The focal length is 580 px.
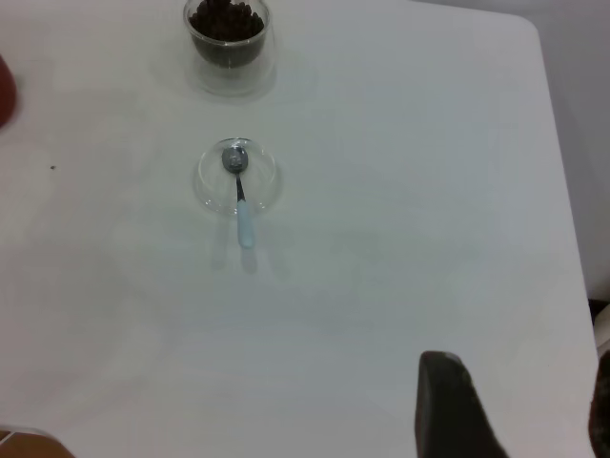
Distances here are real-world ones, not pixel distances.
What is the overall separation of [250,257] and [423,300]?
0.518 ft

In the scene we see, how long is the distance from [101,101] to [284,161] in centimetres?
19.7

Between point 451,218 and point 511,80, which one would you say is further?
point 511,80

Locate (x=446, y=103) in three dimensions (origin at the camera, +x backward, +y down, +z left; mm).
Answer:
(-636, -143, -160)

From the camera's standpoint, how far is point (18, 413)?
0.433 metres

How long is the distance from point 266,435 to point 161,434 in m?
0.078

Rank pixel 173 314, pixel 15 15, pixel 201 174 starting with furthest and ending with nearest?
pixel 15 15, pixel 201 174, pixel 173 314

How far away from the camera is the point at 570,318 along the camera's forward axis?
0.515m

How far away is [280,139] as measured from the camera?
1.935 ft

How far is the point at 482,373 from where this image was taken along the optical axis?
48.1 centimetres

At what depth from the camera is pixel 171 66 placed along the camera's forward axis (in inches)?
24.71

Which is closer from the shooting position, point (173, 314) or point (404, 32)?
point (173, 314)

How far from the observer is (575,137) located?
843mm

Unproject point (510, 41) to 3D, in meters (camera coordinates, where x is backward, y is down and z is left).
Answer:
(-0.697, -0.230, -0.250)

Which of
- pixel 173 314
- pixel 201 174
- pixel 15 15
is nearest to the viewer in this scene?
pixel 173 314

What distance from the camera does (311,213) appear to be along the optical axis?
21.56 inches

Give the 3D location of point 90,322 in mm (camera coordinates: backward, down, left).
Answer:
(-473, 72, 170)

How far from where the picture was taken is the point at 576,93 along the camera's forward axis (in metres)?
0.791

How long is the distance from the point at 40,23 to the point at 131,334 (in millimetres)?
387

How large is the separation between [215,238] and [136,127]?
0.494ft

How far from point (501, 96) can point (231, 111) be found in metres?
0.299

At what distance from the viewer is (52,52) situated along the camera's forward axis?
62.1 centimetres

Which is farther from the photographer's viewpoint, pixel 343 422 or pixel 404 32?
pixel 404 32
